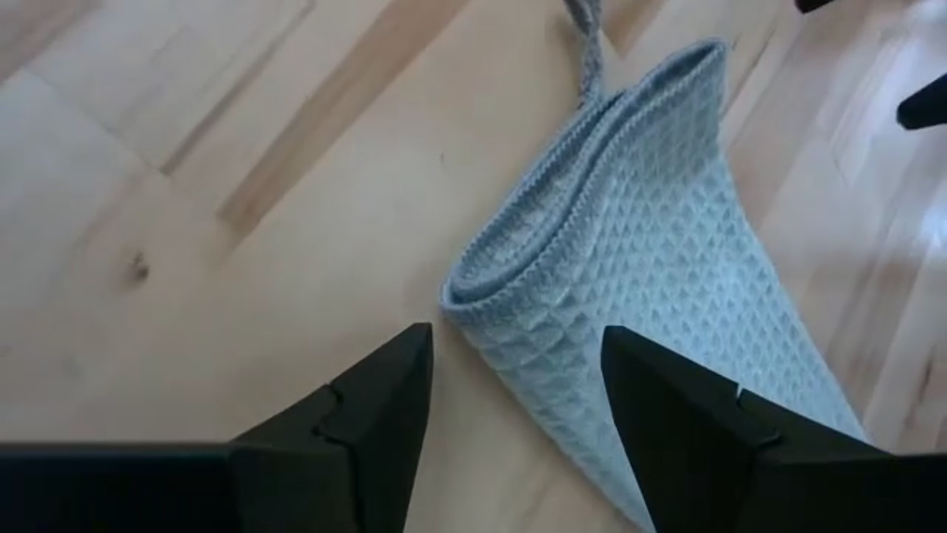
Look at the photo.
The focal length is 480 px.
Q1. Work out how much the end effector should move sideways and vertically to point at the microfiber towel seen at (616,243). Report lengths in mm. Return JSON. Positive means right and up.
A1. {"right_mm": 31, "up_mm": 14}

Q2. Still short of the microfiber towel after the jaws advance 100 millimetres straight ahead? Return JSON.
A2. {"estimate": false}

